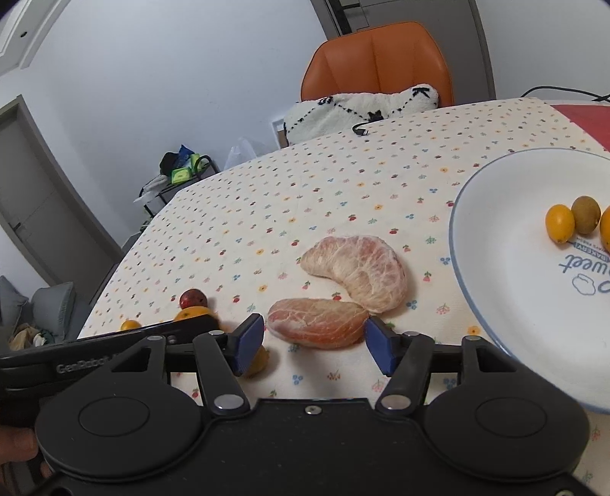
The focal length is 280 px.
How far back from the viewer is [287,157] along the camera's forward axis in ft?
1.43

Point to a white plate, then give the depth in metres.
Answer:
(500, 244), 0.160 metres

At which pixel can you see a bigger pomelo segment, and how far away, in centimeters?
(358, 271), 18.9 centimeters

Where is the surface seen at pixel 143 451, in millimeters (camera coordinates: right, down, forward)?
(-31, 36, 35)

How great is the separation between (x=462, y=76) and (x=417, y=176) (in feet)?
5.13

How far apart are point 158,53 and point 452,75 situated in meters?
1.82

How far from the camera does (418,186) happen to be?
255 mm

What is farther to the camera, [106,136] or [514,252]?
[106,136]

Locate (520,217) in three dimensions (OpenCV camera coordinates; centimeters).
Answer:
(15.0, -2.5, 16.6)

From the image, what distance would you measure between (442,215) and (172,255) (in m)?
0.32

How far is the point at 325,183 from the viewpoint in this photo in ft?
1.07

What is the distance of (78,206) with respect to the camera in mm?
1943

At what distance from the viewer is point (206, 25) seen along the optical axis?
3.900 feet

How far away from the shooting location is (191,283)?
0.28m

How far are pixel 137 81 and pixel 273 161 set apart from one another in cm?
182.6

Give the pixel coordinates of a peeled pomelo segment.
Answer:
(318, 323)

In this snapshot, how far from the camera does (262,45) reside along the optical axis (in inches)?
50.73

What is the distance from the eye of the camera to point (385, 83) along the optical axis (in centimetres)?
74.3

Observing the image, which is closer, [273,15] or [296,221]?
[296,221]

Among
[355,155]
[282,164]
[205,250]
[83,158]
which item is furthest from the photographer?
[83,158]
